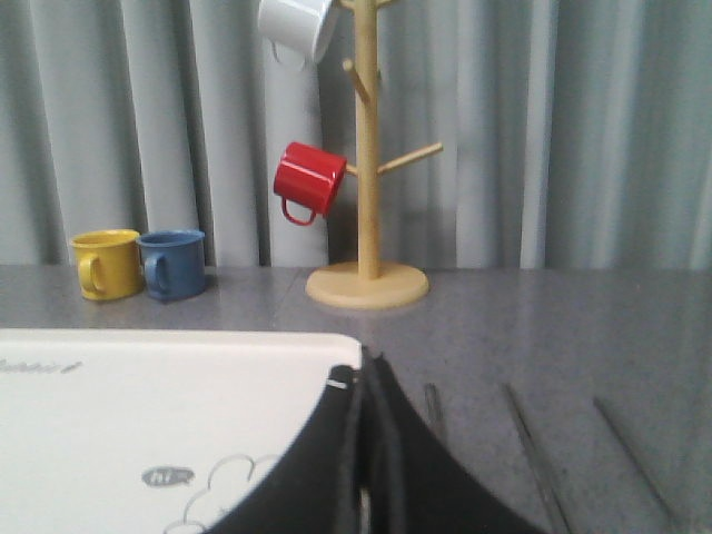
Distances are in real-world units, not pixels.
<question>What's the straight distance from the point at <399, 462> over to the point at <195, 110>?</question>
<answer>72.9 centimeters.</answer>
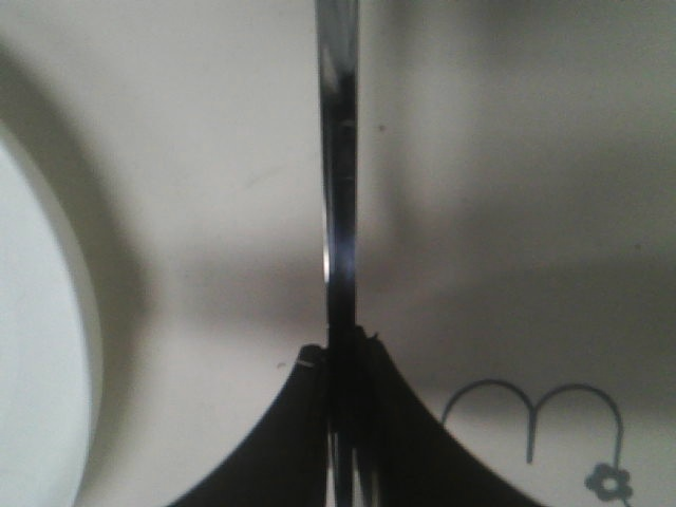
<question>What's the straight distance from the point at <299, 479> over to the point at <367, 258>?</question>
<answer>7.9 centimeters.</answer>
